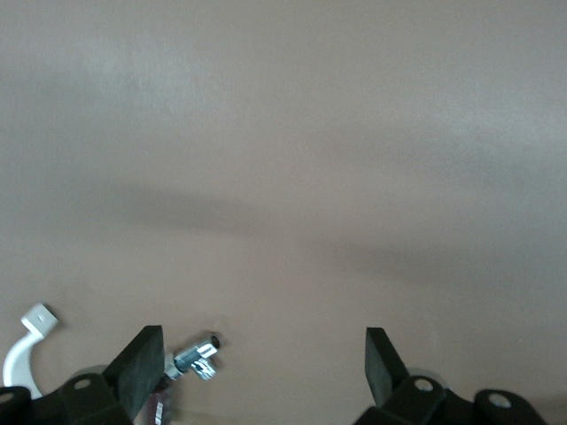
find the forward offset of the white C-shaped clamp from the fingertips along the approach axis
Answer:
Approx. 6.8in.
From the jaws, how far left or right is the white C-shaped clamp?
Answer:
9.4in left.
